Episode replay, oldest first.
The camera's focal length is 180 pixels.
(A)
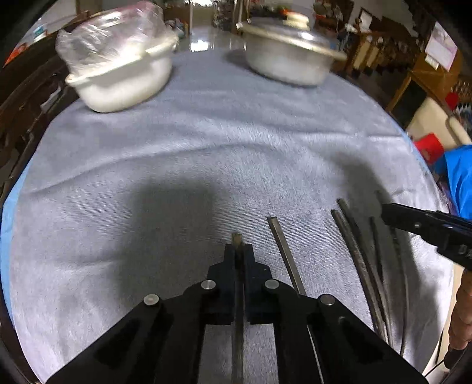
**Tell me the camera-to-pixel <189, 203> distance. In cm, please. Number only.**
15.0

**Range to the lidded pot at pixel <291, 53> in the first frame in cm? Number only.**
21.1

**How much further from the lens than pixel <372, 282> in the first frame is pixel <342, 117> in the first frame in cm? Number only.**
11.8

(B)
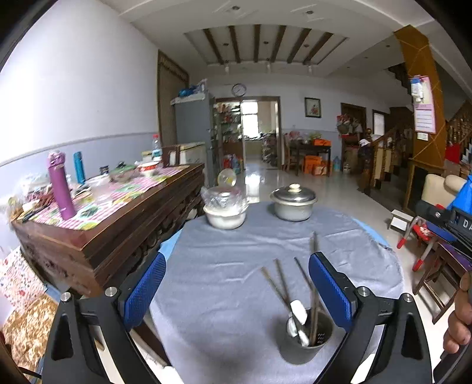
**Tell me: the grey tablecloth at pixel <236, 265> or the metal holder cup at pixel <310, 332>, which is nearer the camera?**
metal holder cup

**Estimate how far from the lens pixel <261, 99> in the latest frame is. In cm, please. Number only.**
426.4

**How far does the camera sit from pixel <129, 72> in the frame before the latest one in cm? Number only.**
14.8

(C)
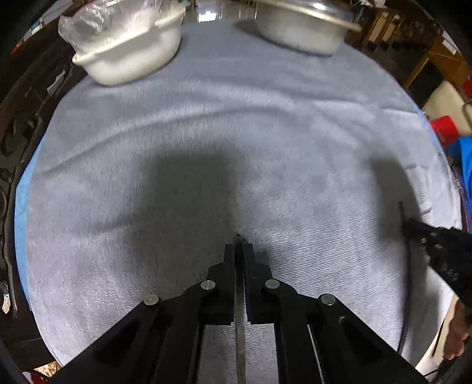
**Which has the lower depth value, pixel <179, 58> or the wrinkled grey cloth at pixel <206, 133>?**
wrinkled grey cloth at pixel <206, 133>

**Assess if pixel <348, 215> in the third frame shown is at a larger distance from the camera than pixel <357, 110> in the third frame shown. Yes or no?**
No.

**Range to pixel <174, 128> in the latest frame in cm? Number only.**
15.8

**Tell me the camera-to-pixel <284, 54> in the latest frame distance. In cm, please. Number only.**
21.0

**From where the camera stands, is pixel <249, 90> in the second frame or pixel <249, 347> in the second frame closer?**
pixel <249, 347> in the second frame

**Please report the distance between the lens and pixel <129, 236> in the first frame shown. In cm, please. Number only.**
13.1

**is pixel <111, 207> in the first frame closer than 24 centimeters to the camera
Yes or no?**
Yes.

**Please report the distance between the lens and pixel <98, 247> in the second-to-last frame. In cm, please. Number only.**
31.3

